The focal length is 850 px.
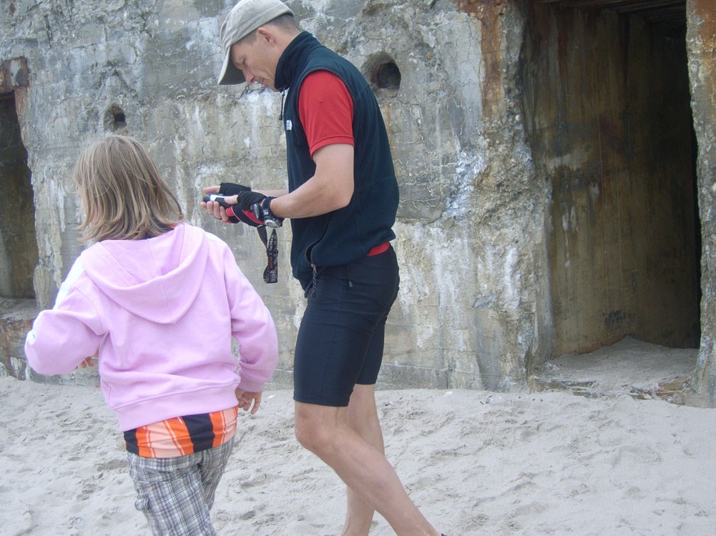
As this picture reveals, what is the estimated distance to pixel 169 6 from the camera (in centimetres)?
533

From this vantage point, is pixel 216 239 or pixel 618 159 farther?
pixel 618 159

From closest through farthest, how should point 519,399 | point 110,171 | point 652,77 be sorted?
1. point 110,171
2. point 519,399
3. point 652,77

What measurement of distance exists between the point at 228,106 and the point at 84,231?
110 inches

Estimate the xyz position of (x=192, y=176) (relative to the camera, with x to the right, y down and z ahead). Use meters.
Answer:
(-1.05, -0.58, 5.37)

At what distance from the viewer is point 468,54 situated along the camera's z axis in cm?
410

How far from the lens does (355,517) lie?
2.76 metres

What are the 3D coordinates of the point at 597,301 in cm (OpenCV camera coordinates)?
(131, 18, 460)

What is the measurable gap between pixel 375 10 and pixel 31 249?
4.54m

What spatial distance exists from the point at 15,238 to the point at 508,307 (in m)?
4.98

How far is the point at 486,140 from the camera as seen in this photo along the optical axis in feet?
13.5

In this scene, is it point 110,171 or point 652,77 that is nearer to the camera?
point 110,171

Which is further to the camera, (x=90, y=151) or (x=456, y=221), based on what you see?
(x=456, y=221)

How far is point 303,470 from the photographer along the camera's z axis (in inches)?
155

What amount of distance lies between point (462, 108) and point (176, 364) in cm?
235

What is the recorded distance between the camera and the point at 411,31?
168 inches

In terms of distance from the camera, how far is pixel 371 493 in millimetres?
2512

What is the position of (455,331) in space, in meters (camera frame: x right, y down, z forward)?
(0.50, 0.32, 4.35)

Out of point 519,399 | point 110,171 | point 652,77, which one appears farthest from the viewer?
point 652,77

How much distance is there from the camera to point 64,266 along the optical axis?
6.33 metres

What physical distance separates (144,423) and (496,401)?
7.34 feet

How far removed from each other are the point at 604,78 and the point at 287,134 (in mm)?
2631

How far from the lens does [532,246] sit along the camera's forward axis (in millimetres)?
4171
